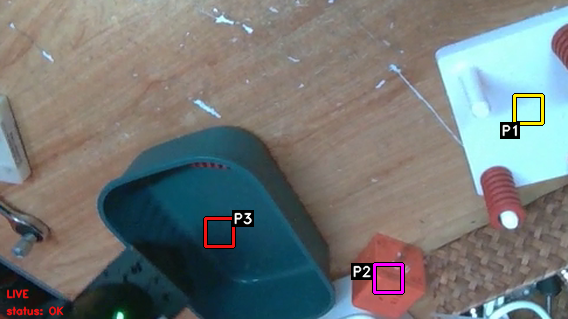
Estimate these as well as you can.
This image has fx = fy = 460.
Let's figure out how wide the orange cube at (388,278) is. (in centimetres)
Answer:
About 8.5 cm
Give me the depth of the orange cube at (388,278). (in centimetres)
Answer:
About 46.2 cm
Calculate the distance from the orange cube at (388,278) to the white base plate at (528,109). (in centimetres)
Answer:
About 21.5 cm
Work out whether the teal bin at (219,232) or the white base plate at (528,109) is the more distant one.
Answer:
The teal bin
